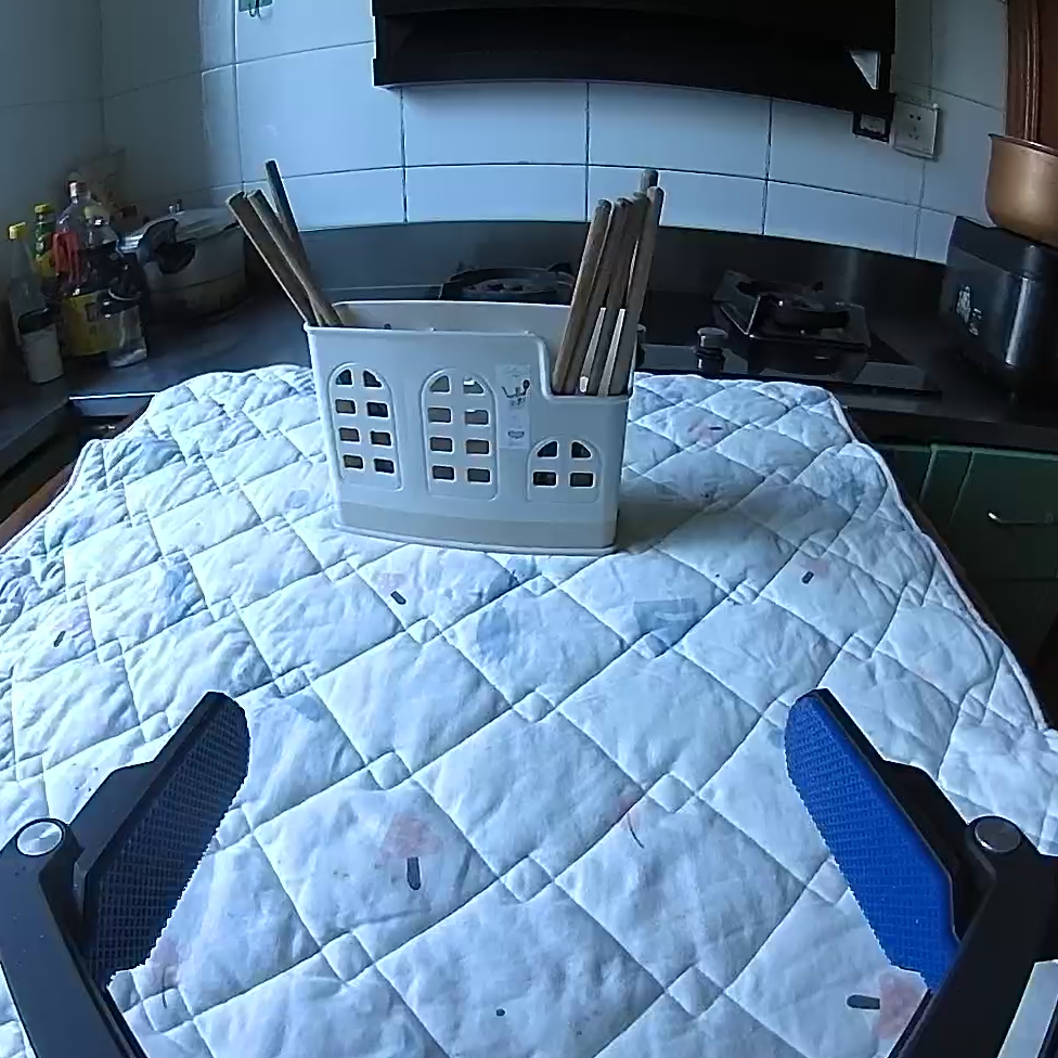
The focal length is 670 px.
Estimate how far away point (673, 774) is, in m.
0.28
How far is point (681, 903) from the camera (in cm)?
22.2
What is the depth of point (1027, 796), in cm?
22.7
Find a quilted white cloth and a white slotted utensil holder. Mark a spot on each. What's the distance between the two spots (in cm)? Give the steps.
Quilted white cloth: at (516, 862), depth ~ 24.3 cm
White slotted utensil holder: at (450, 441), depth ~ 39.8 cm
Gap in the image plane ~ 18.7 cm
Depth gap = 39.8 - 24.3 = 15.5 cm
Distance = sqrt(gap in the image plane**2 + depth gap**2) = sqrt(18.7**2 + 15.5**2) = 24.3 cm
